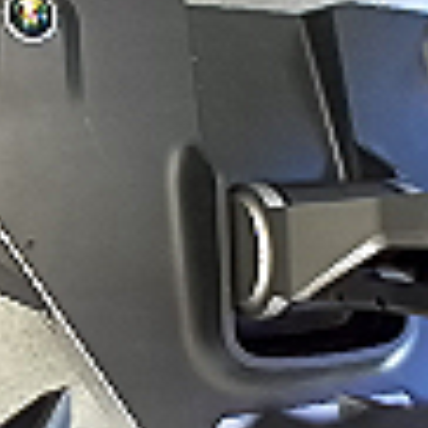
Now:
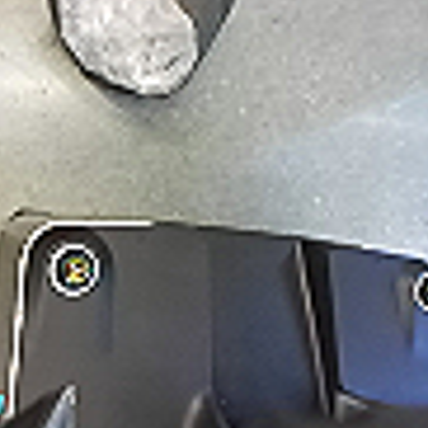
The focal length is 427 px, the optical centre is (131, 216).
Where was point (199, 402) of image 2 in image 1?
[186, 149]
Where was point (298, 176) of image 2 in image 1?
out of view
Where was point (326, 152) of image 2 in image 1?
out of view
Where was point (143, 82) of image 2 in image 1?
out of view
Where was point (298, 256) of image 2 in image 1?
[302, 26]
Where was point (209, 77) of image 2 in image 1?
out of view
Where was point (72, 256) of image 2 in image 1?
out of view
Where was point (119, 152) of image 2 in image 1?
out of view
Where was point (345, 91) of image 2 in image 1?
out of view
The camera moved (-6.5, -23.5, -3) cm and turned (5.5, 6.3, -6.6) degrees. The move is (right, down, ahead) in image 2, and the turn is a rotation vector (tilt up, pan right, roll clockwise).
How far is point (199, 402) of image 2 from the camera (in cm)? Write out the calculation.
Same point in image 1: (186, 149)
Lens distortion: small
With the camera's turn undone = (186, 149) rotated by (-5.5, -6.3, 6.6) degrees = (143, 195)
Parallax in y = 195 - 402 = -207 px
Pixels from centre = 195 - 216 = -21 px
Depth = (focal length * move down - pixels from centre * move ahead) / parallax = (427 * (-23.5) - (-21) * (-3)) / (-207) = (-10034.5 - 63) / (-207) = -10097.5 / (-207) = 48.8 cm
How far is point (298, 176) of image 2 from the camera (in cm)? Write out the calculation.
Same point in image 1: out of view, so can't triangulate
Estimated depth ≈ 97.6 cm
